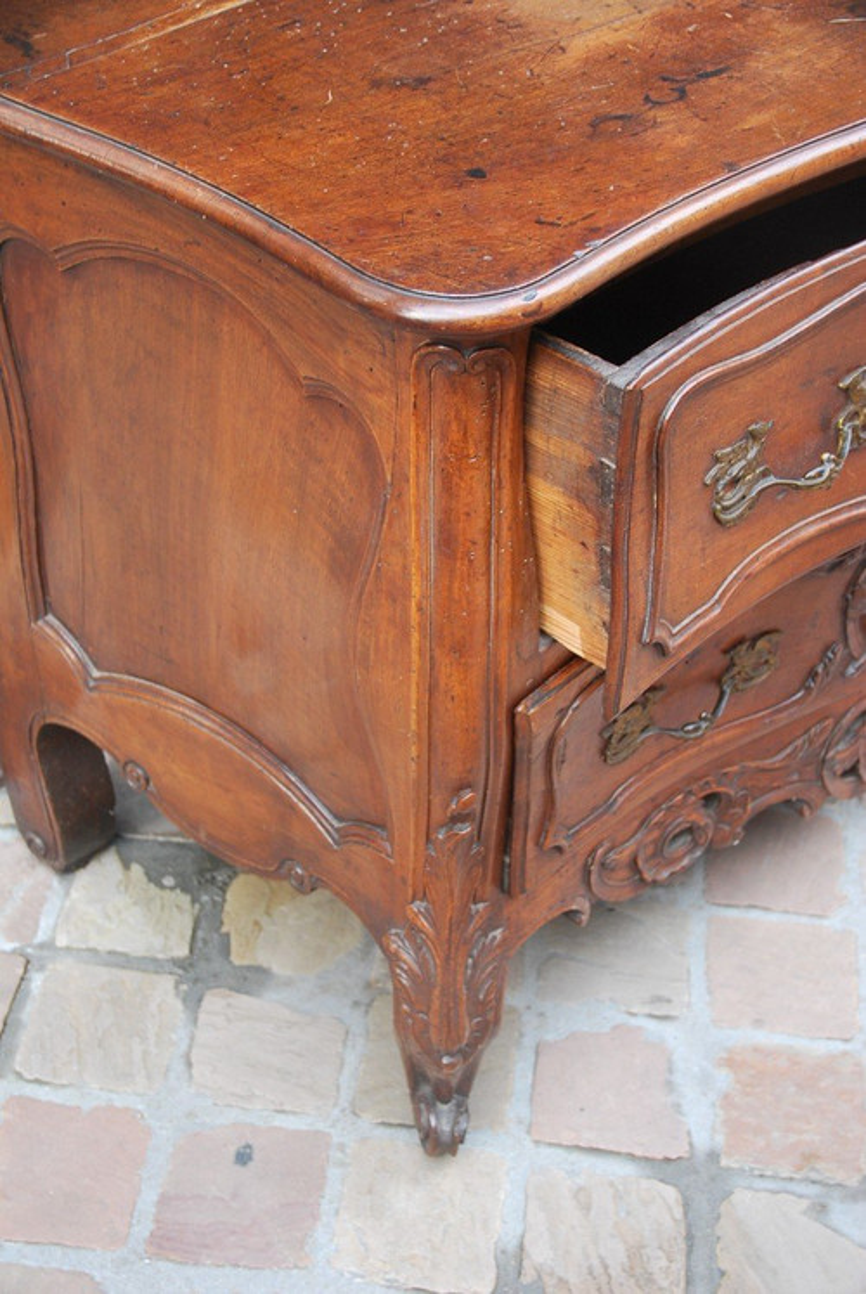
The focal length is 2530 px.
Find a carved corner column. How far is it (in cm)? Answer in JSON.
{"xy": [465, 719], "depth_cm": 181.6}
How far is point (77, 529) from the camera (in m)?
2.03
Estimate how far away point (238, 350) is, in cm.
179.6
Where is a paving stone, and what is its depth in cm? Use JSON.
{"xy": [241, 1197], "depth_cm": 209.6}
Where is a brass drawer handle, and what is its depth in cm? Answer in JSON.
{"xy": [730, 683], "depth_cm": 208.0}
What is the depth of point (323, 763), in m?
1.97
